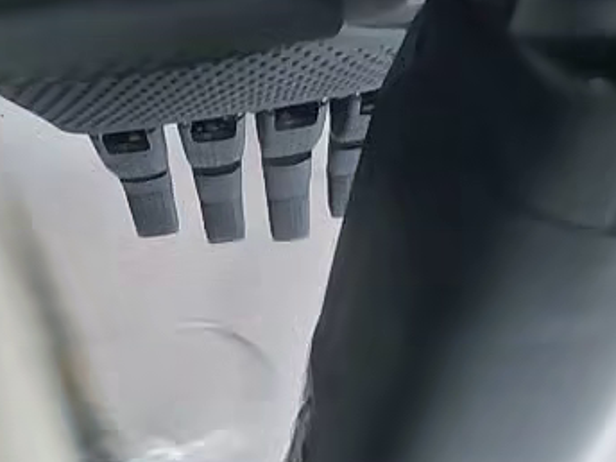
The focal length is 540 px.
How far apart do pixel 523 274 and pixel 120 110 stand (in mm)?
67

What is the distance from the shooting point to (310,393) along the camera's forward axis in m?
0.084

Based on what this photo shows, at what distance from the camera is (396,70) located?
6.6 centimetres

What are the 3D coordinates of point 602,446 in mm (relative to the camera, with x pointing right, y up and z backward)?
(36, -26, -71)

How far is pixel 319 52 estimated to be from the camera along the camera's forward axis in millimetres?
80

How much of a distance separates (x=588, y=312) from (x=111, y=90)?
0.070m

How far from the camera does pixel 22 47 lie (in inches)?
2.52

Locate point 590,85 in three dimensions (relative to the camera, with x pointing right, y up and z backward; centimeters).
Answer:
(2.4, 1.2, -4.8)

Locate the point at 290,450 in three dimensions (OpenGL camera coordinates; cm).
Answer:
(-0.3, -3.7, -9.3)

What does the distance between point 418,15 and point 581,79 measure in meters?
0.020

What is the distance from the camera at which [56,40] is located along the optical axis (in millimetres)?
64

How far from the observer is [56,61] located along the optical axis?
0.069 m

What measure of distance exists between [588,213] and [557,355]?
0.054ft

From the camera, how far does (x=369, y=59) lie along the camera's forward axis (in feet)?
0.278

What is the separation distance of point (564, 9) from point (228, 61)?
1.71 inches

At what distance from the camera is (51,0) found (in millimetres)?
58

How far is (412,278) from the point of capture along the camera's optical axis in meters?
0.063

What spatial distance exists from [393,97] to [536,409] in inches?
1.53
